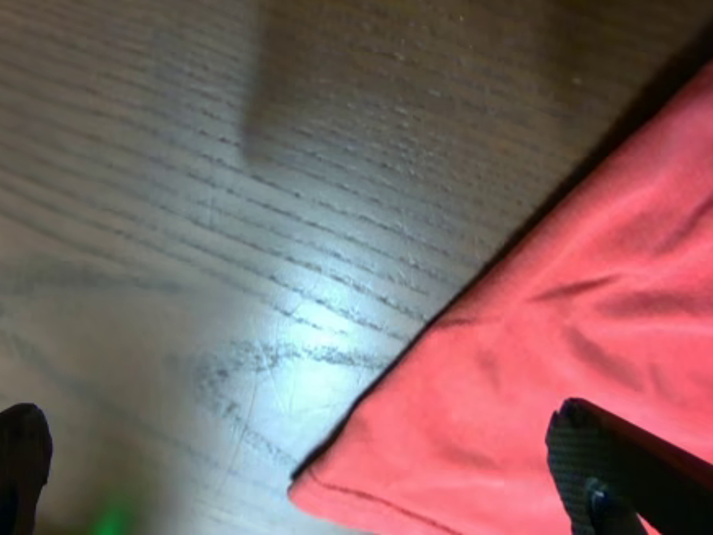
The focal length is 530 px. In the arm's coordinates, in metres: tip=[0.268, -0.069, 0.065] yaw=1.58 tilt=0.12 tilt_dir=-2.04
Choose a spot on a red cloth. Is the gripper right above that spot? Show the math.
Red cloth: at (642, 313)
Spot straight below the gripper: (323, 254)
Offset right in the image: about 0.097 m
Offset up in the image: about -0.012 m
Image right, in the arm's axes = (cos(yaw), sin(yaw)) = (cos(1.58), sin(1.58)) = (-0.009, 1.000)
Image up, in the arm's axes = (-sin(yaw), cos(yaw)) = (-1.000, -0.009)
Move = offset right * image right + offset up * image up = 0.097 * (-0.009, 1.000) + (-0.012) * (-1.000, -0.009) = (0.011, 0.097) m
Goal = tip + move = (0.268, -0.069) + (0.011, 0.097) = (0.279, 0.028) m
Distance to move = sqrt(0.011^2 + 0.097^2) = 0.098 m
Lined up (within 0.02 m)? 0.098 >= 0.02, so no
